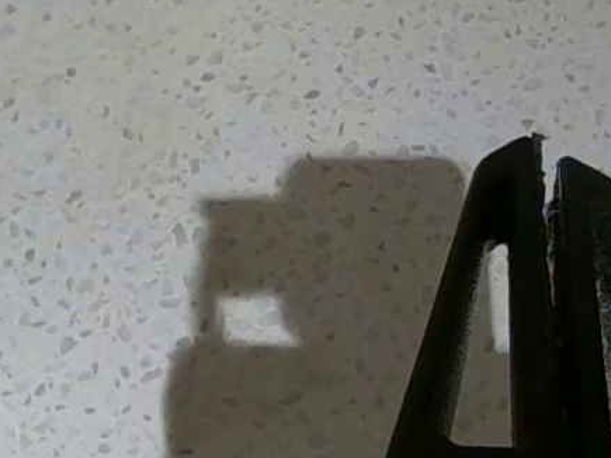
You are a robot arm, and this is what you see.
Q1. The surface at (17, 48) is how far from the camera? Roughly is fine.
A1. It's 0.28 m away.

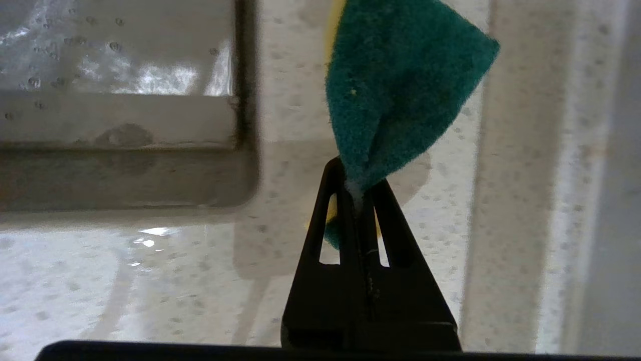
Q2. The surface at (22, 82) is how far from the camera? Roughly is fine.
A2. It's 0.29 m away.

